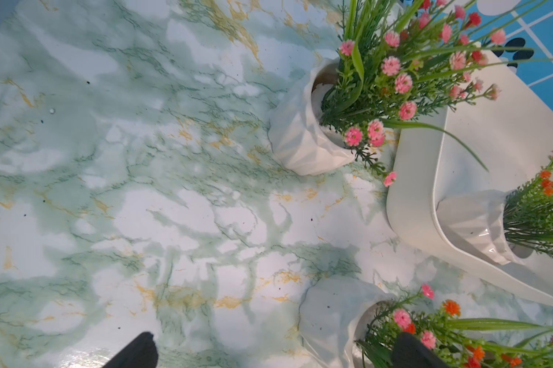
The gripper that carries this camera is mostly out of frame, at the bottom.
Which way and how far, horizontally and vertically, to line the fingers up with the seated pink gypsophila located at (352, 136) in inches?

1.9 in to the right; 2.2 in up

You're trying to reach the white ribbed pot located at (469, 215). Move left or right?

right

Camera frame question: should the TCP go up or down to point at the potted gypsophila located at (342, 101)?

up

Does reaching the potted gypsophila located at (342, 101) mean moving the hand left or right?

right

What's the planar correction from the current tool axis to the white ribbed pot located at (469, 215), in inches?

9.5 in to the right; 2.2 in down

